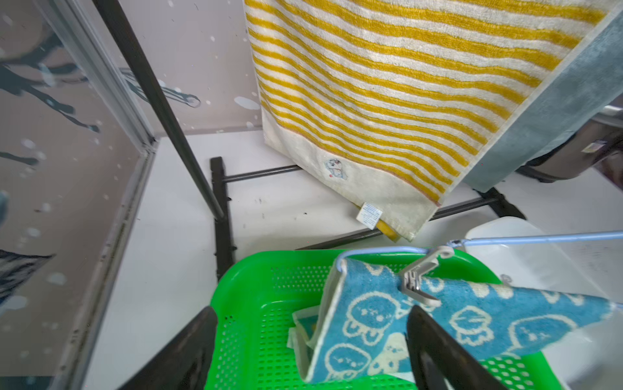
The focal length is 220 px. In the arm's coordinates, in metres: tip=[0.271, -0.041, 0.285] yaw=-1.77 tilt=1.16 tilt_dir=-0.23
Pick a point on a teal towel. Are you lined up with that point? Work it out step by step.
Teal towel: at (471, 321)
Where the gripper would land if lowered straight down: (299, 362)
Error right in the image ≈ 0.150 m
Error up in the image ≈ 0.017 m
Image right, in the arm's axes = (cos(yaw), sin(yaw)) = (cos(-1.77), sin(-1.77)) = (-0.198, -0.980)
Image up, in the arm's axes = (-sin(yaw), cos(yaw)) = (0.980, -0.198)
Move = error right · image right + error up · image up = 0.150 · (-0.198, -0.980) + 0.017 · (0.980, -0.198) = (-0.013, -0.150) m
Target = tip + move = (0.271, -0.041) + (-0.013, -0.150) = (0.258, -0.191) m
Length of the move = √((-0.013)² + (-0.150)²) = 0.151 m
Lined up (within 0.02 m)? 0.151 ≥ 0.02, so no
